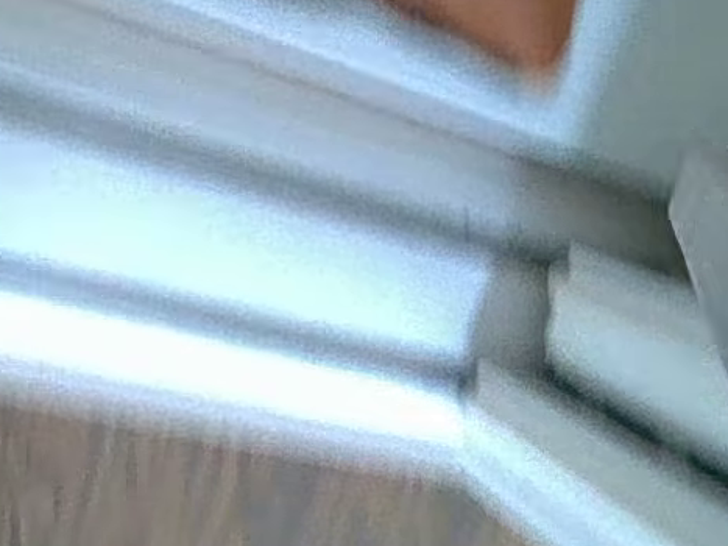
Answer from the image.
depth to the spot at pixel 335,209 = 27.0 centimeters
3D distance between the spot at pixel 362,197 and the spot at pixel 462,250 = 3.7 centimeters
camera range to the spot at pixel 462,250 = 29.2 centimeters
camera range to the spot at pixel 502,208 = 29.3 centimeters
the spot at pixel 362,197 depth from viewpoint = 27.2 centimeters
